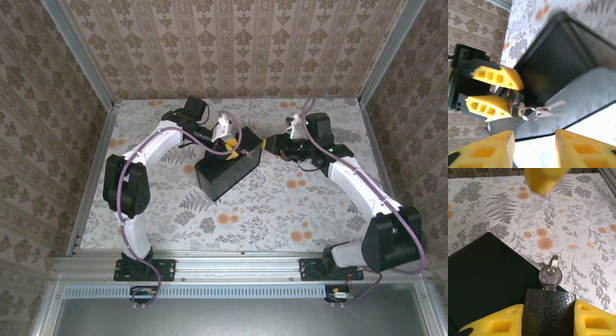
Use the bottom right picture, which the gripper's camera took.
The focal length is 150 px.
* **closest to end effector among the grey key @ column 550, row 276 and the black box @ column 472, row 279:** grey key
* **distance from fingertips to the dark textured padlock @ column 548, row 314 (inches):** 0.4
